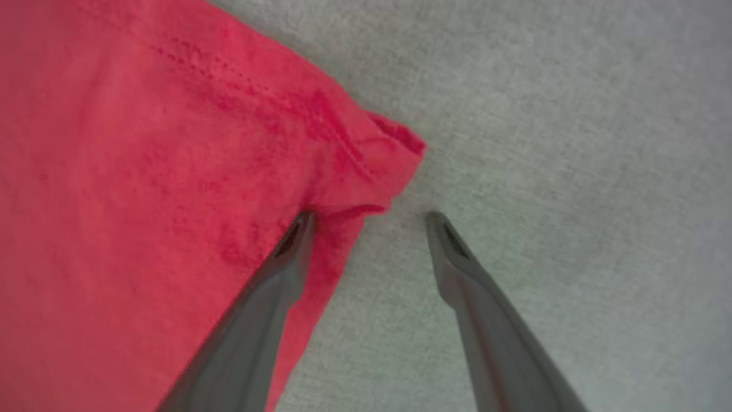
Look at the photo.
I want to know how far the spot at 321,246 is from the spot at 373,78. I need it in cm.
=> approx. 6.7 centimetres
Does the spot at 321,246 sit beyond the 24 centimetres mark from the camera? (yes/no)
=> no
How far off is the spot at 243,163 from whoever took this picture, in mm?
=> approx. 101 millimetres
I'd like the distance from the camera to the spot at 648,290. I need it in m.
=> approx. 0.146 metres
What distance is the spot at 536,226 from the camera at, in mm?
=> approx. 127 millimetres
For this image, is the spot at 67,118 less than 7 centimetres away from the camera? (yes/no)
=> no
